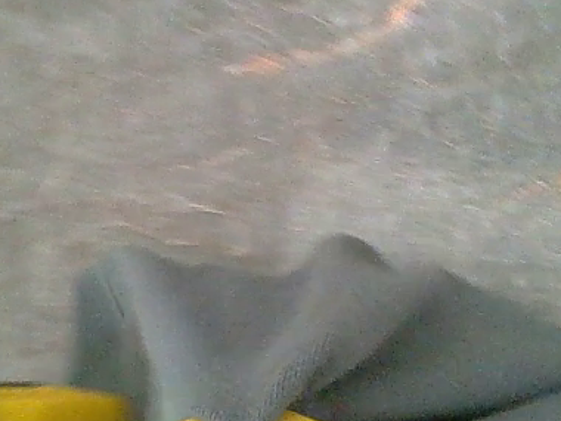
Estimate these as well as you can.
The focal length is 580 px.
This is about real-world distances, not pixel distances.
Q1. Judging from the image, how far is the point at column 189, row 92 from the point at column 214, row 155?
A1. 46 mm

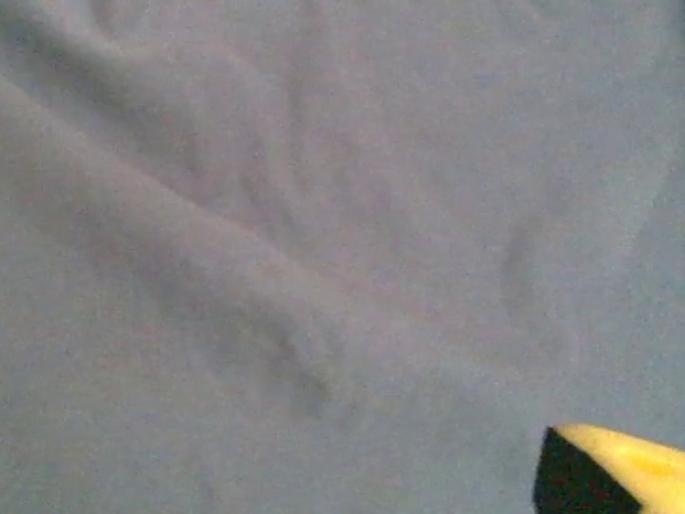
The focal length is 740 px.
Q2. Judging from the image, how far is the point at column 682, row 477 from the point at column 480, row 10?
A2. 247 mm

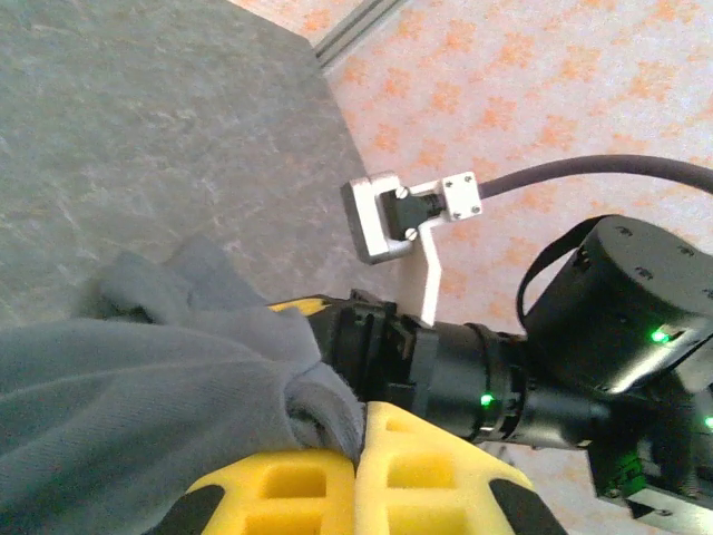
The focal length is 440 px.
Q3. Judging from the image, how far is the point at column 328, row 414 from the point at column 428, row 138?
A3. 726 mm

